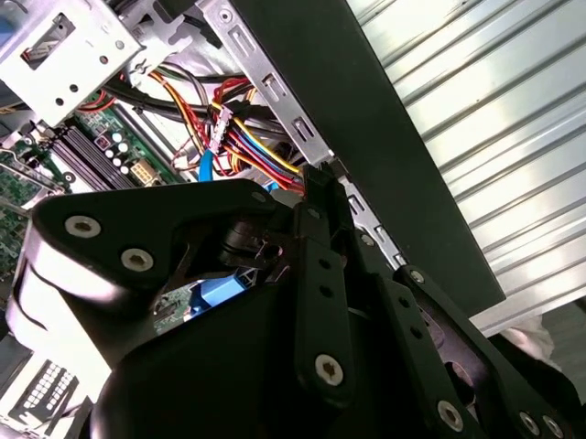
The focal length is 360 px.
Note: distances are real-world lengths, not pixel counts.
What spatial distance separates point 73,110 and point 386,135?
0.480 ft

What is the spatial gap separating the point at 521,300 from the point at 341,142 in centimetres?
40.5

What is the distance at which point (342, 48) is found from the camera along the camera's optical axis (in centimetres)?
14.4

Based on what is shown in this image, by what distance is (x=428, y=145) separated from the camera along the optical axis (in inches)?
13.75

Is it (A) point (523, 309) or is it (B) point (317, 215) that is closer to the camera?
(B) point (317, 215)

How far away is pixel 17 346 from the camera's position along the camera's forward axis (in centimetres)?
38.4

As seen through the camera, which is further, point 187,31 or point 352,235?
point 187,31

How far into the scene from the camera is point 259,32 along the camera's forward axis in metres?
0.14

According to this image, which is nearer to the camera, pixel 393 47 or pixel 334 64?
pixel 334 64

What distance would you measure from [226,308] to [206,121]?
21.0cm

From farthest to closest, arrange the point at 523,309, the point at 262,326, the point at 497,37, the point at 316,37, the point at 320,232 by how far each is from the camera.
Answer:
1. the point at 523,309
2. the point at 497,37
3. the point at 316,37
4. the point at 320,232
5. the point at 262,326

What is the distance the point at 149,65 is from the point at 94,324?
0.760ft

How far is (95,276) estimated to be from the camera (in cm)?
6.7

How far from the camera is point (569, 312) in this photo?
4.547 feet

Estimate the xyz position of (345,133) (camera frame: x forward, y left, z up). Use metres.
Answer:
(0.163, -0.024, 0.038)

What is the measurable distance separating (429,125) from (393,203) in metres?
0.20

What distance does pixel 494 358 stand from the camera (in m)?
0.10

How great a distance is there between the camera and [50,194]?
343 millimetres

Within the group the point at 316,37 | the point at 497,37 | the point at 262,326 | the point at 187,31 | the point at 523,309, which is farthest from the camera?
the point at 523,309

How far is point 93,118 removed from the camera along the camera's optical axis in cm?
31.4

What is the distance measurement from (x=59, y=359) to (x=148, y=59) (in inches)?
9.02

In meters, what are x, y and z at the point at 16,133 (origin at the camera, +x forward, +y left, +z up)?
(0.326, 0.251, 0.077)

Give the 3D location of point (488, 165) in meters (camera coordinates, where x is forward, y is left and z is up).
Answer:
(0.360, -0.197, 0.052)
